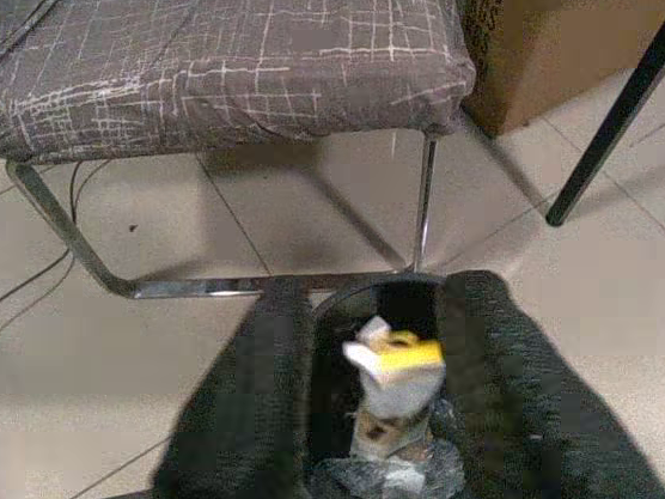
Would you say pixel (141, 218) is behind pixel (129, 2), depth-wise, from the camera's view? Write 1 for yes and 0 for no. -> 1
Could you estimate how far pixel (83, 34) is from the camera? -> 16 in
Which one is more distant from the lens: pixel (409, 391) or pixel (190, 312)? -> pixel (190, 312)
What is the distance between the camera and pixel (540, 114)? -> 33 in
